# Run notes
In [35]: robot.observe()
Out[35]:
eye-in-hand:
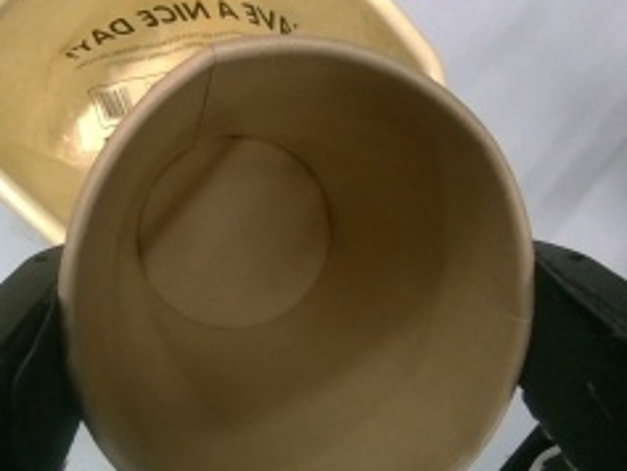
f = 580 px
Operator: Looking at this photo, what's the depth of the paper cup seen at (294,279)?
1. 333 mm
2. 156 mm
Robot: 2
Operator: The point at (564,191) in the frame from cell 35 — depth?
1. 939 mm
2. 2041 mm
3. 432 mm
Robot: 3
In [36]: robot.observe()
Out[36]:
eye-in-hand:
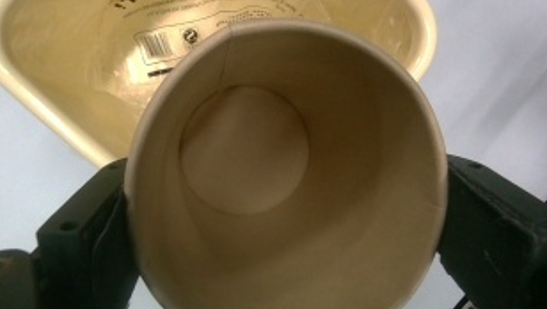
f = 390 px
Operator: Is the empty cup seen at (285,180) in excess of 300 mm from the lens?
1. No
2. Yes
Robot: 1
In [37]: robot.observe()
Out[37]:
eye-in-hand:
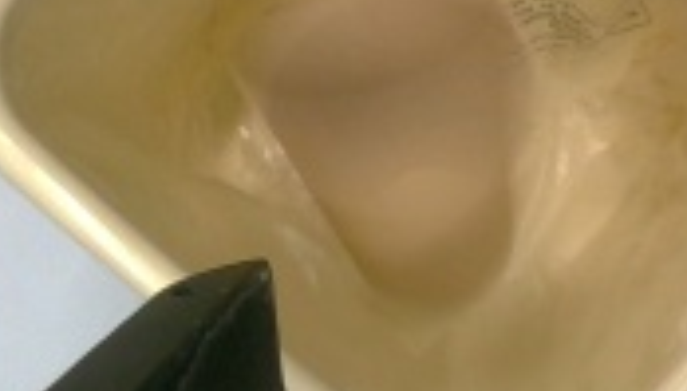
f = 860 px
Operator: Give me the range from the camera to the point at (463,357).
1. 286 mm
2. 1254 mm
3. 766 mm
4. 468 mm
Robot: 1
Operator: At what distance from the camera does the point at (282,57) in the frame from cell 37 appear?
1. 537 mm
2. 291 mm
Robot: 2
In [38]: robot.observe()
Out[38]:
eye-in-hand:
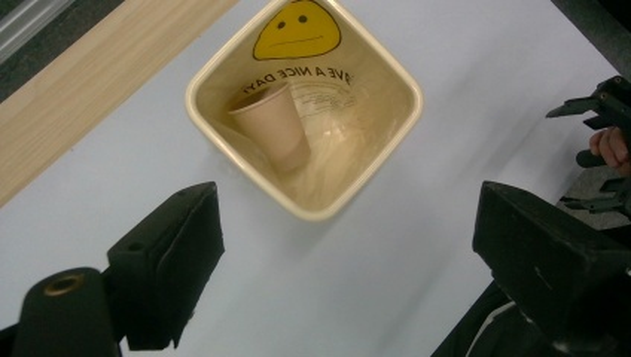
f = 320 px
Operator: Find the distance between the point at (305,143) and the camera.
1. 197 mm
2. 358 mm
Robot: 2
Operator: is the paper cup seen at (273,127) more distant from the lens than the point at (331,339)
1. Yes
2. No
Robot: 2
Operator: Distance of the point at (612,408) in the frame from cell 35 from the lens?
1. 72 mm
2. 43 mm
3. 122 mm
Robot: 1
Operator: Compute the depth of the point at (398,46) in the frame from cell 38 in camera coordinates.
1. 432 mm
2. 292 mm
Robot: 1
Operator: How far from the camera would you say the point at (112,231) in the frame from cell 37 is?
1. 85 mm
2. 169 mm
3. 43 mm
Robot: 2
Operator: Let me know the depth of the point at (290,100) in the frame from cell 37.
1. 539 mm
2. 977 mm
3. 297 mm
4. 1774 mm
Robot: 3
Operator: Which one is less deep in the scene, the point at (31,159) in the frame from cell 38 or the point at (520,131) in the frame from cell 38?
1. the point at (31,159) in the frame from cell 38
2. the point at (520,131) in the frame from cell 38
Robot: 1
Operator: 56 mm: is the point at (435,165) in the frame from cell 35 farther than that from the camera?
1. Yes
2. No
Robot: 1
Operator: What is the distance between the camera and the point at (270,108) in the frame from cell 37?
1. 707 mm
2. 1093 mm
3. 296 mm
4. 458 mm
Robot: 3
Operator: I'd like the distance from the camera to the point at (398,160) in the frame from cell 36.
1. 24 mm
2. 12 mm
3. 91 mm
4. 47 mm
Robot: 3
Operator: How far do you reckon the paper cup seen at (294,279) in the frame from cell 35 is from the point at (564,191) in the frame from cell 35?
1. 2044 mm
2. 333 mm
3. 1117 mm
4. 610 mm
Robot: 2
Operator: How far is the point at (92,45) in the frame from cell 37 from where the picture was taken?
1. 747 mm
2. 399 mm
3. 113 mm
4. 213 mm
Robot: 4
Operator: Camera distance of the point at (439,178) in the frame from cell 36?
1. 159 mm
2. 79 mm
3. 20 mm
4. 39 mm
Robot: 2
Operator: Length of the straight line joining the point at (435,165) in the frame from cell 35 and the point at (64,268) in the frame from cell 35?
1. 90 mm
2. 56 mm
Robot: 2
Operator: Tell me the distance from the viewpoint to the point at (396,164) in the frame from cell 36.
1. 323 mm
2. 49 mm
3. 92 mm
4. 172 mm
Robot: 3
